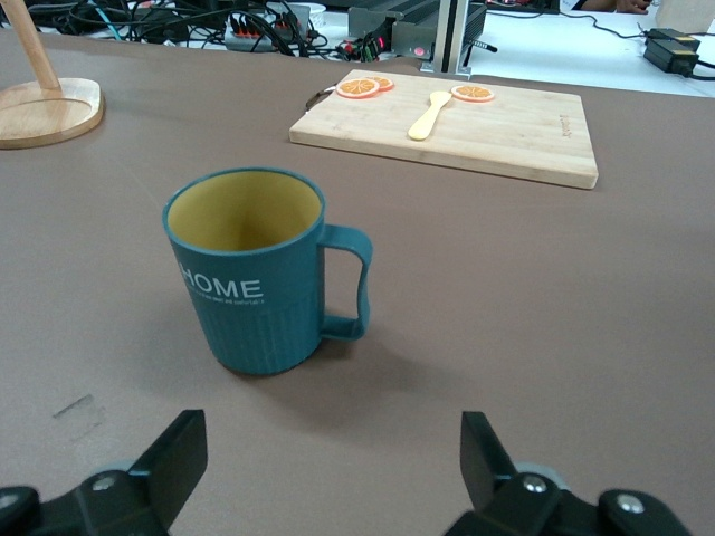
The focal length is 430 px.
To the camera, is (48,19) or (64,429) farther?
(48,19)

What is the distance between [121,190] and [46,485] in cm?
28.9

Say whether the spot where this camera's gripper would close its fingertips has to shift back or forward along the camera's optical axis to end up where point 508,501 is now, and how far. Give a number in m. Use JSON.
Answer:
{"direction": "back", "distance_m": 0.067}

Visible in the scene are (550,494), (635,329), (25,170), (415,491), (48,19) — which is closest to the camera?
(550,494)

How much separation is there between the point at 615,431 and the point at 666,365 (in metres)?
0.069

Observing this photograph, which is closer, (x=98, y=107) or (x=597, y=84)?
(x=98, y=107)

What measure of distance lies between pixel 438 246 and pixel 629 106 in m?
0.453

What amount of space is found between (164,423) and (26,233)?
0.805 feet

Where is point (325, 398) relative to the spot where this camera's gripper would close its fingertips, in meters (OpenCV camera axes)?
(-0.010, 0.010, 0.086)

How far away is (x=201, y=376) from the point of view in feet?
0.852

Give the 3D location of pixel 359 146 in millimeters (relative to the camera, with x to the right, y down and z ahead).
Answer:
(-2, -139, 477)

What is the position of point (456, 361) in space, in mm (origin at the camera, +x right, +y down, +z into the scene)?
(60, 55, 271)

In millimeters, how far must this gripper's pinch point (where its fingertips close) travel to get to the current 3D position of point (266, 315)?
83

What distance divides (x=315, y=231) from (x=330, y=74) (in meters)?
0.559

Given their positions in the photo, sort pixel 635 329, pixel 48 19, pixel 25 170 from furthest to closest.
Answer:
pixel 48 19 → pixel 25 170 → pixel 635 329

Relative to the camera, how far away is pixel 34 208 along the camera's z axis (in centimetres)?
39.2

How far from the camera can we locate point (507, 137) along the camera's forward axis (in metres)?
0.482

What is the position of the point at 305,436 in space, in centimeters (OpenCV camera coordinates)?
(-3.0, 8.8, 23.2)

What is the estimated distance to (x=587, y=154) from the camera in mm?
454

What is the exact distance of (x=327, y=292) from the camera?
317 mm

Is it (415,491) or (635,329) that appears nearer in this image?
(415,491)

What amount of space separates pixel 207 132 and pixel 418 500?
46.9 centimetres

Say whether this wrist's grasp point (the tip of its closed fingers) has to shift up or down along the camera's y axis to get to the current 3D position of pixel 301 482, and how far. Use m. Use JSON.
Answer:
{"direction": "down", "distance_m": 0.042}

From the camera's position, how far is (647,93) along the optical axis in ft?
2.114

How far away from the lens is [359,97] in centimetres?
56.3

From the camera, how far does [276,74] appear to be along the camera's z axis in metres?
0.685

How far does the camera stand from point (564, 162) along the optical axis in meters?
0.440
